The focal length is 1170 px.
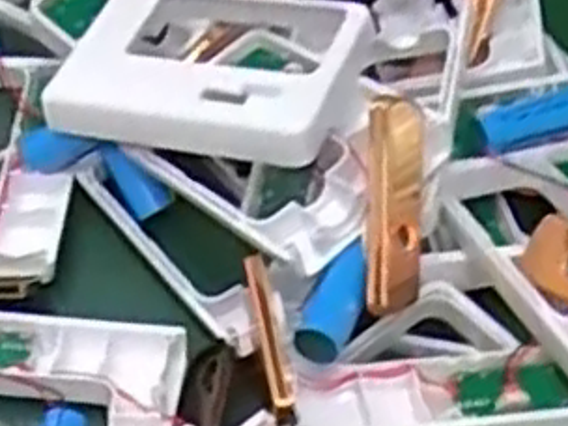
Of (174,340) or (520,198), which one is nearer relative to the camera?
(174,340)

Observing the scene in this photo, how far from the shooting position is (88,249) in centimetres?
41.5

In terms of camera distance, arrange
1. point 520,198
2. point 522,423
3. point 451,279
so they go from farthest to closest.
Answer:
point 520,198 → point 451,279 → point 522,423

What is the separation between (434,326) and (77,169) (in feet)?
0.43

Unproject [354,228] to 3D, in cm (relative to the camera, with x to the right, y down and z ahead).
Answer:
(2.0, 0.5, 34.4)

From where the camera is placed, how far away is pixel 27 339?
1.205 ft

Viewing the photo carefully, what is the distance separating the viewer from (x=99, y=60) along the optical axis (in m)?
0.39

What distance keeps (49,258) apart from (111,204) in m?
0.03

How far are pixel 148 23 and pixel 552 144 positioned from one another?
14.1cm

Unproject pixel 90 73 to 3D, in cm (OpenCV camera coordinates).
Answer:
(-6.4, -4.6, 38.7)

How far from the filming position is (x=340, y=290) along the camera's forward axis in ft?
1.08

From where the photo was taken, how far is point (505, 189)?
15.36 inches

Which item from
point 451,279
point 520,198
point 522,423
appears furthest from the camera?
point 520,198

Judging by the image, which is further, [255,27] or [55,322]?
[255,27]

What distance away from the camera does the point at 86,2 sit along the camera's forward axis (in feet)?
1.36

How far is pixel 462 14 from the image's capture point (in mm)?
399

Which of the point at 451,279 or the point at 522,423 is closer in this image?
the point at 522,423

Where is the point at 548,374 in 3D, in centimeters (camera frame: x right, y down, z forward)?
(7.4, 4.5, 33.2)

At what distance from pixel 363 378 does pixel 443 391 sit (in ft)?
0.07

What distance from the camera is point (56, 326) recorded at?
36.9cm

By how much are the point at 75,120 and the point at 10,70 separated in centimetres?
7.7

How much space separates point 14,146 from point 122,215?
4.7cm

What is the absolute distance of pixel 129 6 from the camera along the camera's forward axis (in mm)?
400
